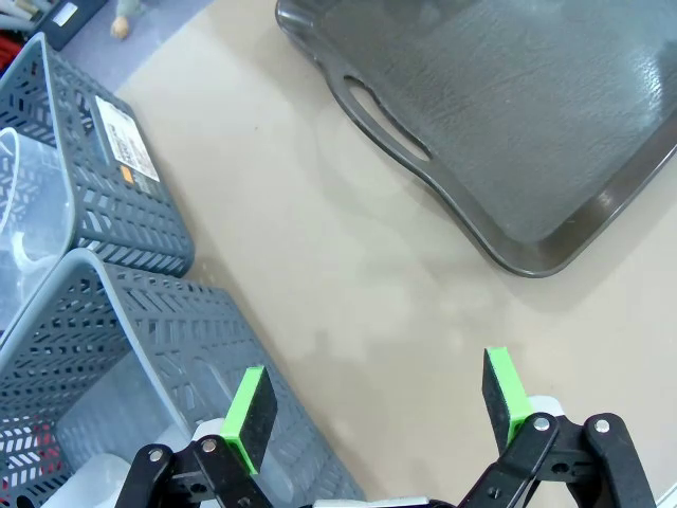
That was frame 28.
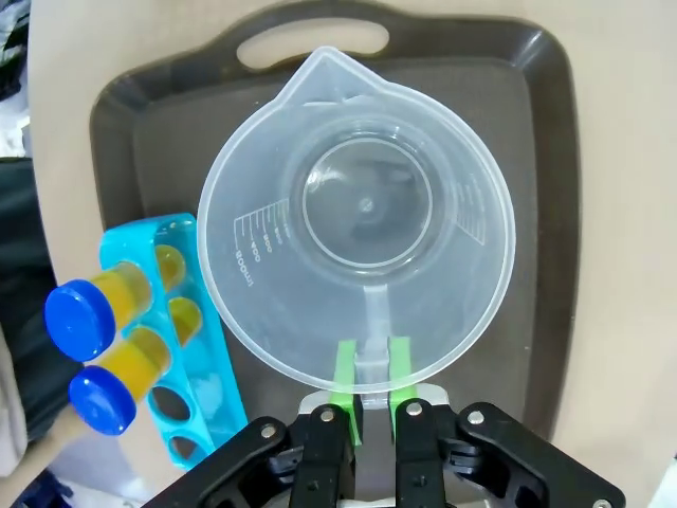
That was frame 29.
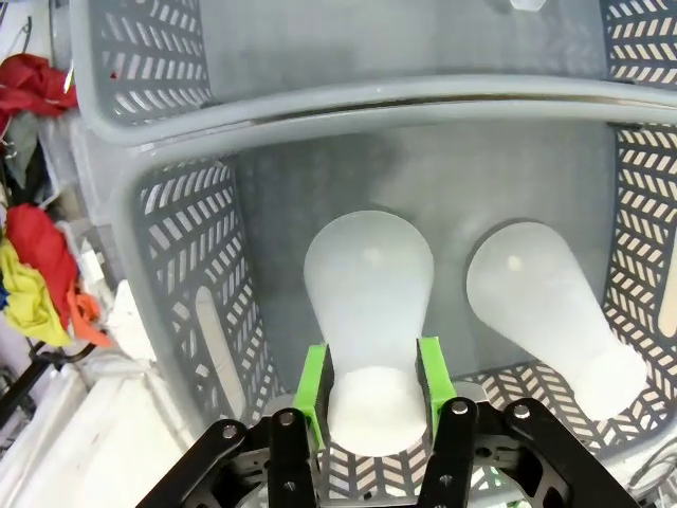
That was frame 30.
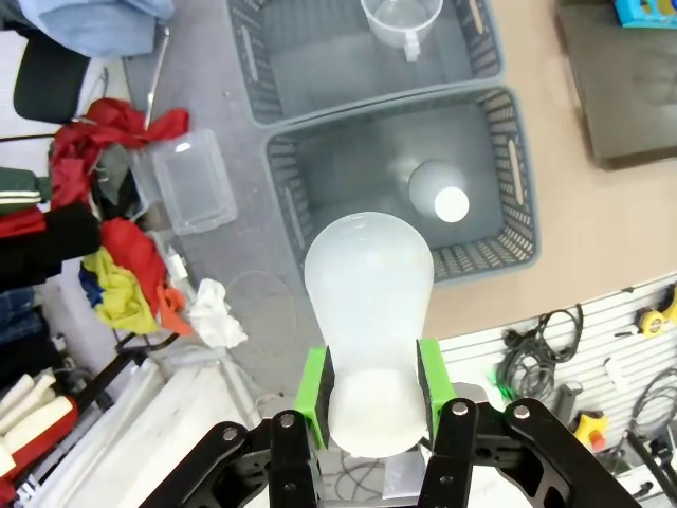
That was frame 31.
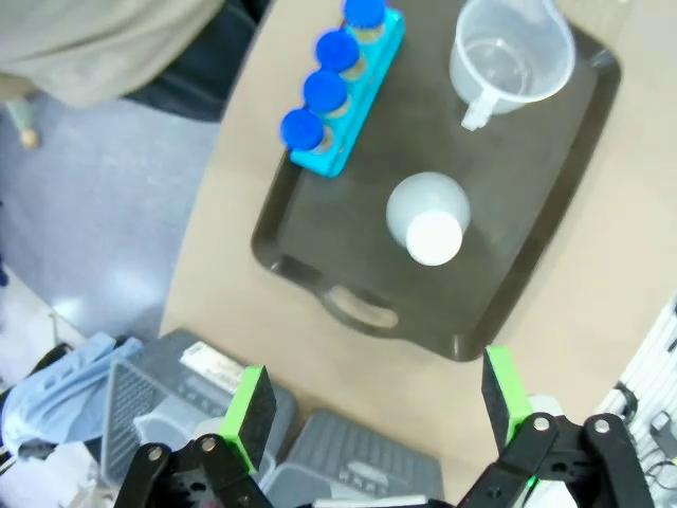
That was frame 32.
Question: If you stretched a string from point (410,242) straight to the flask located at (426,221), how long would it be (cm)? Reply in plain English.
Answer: Roughly 1.9 cm in a straight line.

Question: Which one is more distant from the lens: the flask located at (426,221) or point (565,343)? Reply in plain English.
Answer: Point (565,343), it's more distant.

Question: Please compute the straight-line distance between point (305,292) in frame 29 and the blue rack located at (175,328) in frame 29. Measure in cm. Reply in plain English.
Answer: They're about 8.4 cm apart.

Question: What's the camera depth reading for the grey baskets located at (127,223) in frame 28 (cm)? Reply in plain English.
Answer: 20.4 cm.

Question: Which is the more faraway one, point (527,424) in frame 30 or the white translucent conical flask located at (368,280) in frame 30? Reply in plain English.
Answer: The white translucent conical flask located at (368,280) in frame 30 is the farther one.

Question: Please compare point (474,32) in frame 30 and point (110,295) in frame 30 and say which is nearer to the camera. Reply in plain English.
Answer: Pretty sure it's point (474,32) in frame 30.

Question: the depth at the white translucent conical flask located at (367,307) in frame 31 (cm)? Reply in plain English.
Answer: Approximately 17.3 cm.

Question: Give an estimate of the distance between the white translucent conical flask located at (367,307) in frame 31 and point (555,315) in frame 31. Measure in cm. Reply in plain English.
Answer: Around 70.6 cm, point to point.

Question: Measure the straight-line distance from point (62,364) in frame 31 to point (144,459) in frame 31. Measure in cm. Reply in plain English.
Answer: I'd say 120.6 cm.

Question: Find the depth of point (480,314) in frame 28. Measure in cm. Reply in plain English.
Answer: Approximately 23.0 cm.

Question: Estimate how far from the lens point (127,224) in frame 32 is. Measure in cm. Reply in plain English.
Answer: Somewhere near 153.4 cm.

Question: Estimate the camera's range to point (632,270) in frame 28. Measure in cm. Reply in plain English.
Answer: 20.7 cm.

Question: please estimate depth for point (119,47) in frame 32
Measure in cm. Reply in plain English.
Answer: 33.2 cm, roughly.

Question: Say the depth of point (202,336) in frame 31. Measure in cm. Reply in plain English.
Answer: Estimated at 162.1 cm.

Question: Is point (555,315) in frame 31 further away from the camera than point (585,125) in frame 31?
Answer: Yes.

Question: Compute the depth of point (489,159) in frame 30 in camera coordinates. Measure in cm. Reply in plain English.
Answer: It's roughly 23.5 cm from the lens.

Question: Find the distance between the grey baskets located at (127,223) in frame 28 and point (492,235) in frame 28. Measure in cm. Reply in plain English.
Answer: Roughly 21.7 cm in a straight line.

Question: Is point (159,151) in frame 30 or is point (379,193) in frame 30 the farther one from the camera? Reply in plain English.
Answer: Point (379,193) in frame 30 lies farther out.

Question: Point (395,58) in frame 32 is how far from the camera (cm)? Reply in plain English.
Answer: Estimated at 35.8 cm.

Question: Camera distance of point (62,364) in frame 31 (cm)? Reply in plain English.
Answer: About 181.0 cm from the camera.

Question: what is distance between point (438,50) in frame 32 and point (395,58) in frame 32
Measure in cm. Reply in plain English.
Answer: Roughly 4.7 cm in a straight line.

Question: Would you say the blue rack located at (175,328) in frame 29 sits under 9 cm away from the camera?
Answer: No.

